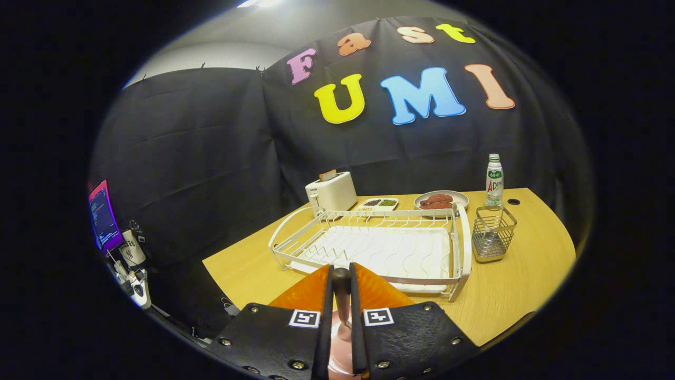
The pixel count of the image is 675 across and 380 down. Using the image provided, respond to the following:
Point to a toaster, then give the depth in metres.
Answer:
(331, 192), 0.634 metres

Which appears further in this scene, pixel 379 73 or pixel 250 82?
pixel 250 82

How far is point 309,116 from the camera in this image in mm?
908

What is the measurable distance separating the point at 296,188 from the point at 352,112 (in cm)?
65.8

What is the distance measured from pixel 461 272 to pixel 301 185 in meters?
1.05

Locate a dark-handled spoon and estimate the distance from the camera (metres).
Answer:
(341, 295), 0.112 metres

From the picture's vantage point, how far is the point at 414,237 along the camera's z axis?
1.273ft

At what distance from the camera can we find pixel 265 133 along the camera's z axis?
3.379 ft

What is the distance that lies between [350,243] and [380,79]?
0.86 metres

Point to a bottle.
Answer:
[494, 181]

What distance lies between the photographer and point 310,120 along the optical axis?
913 millimetres

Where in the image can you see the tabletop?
(522, 274)

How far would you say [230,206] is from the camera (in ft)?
2.88

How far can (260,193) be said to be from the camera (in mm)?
1029

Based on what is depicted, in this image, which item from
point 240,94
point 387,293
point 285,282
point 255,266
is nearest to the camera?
point 387,293

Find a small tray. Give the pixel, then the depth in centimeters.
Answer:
[378, 203], 69.1 centimeters

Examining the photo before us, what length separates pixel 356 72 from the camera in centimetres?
69.3

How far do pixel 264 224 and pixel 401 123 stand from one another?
3.430 feet

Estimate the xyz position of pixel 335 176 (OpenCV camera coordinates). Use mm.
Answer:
(-31, -99, 727)

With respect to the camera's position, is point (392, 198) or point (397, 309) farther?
point (392, 198)

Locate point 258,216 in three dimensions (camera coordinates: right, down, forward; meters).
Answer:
(-0.543, 0.146, 1.016)

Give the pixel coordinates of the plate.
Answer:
(340,359)

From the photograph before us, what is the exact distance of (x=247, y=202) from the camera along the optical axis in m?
0.96
